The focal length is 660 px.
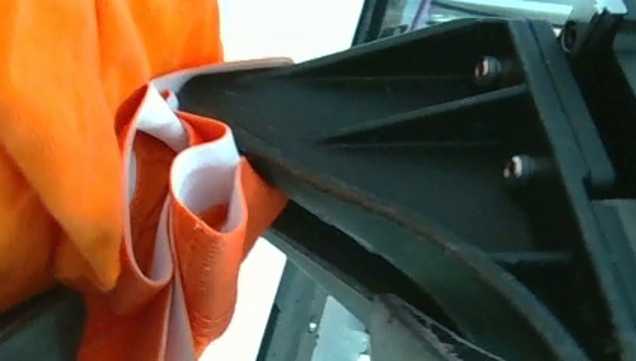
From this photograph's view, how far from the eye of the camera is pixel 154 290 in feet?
0.394

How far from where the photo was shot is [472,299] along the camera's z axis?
0.408 ft

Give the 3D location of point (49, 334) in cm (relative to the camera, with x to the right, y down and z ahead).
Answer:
(-5.2, 3.0, 12.0)

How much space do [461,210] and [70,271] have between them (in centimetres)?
8.0

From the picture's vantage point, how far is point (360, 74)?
0.163 m

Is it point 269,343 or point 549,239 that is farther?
point 269,343

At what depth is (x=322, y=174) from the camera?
0.463ft

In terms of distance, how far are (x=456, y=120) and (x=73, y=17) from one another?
0.279ft

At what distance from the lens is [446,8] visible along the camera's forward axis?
831mm

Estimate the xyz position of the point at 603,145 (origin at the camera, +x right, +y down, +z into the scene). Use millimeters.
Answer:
(59, -7, 146)

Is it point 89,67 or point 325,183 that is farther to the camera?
point 325,183

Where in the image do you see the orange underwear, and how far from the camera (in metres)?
(9,41), 0.086 metres

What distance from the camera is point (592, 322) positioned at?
0.117 m

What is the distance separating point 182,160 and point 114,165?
0.058 feet

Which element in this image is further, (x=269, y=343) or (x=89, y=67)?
(x=269, y=343)

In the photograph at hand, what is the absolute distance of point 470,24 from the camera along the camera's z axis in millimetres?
158

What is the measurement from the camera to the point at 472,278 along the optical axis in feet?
0.401

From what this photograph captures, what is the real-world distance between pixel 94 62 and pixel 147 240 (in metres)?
0.035
